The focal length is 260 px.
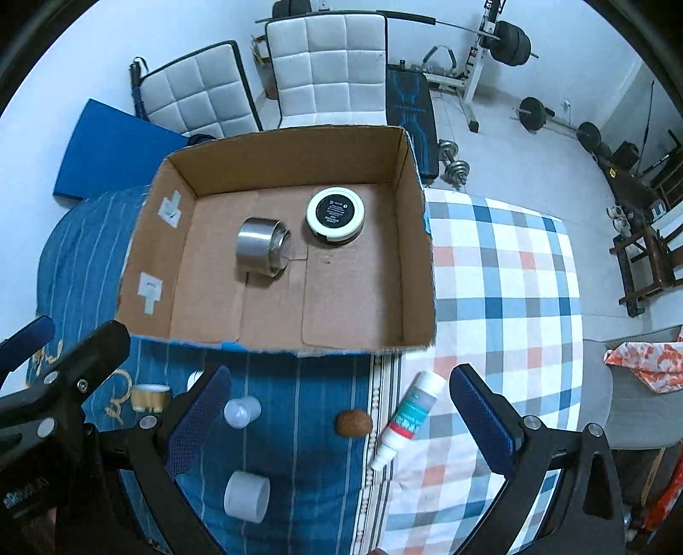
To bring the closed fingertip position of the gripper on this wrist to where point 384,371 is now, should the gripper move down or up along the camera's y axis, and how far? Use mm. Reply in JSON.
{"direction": "down", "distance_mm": 59}

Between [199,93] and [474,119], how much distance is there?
63.28 inches

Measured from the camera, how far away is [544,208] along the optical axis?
1149mm

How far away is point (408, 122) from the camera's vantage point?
44.42 inches

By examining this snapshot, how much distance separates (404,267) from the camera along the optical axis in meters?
0.305

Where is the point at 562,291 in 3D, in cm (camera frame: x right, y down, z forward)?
(35.4, 0.3, 30.5)

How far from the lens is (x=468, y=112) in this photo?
4.347 feet

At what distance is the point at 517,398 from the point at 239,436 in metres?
0.367

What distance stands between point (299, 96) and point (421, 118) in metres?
0.721

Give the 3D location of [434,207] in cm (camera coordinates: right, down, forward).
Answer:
(13.8, -12.0, 35.1)

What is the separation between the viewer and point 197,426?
7.3cm

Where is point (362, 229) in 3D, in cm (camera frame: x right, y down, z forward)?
(3.1, -8.0, 34.2)

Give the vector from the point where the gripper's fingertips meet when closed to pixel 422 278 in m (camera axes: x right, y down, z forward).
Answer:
(0.076, -0.047, 0.104)

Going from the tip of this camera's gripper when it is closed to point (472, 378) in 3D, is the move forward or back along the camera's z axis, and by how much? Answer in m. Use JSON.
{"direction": "back", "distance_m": 0.042}

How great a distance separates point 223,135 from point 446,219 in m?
0.824

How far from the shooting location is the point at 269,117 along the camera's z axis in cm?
141.4

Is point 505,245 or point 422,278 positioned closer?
point 422,278

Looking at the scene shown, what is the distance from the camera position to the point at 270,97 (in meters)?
1.505

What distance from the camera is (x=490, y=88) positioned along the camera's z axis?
136.3cm

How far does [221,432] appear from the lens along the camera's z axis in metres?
0.281

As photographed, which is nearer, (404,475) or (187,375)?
(404,475)

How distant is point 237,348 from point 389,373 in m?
0.178

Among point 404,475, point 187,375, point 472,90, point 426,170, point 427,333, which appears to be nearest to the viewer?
point 427,333

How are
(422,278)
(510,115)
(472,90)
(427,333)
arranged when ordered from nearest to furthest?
(427,333) → (422,278) → (472,90) → (510,115)

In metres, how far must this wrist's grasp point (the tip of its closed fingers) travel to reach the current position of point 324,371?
0.182

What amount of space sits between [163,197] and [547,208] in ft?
5.758
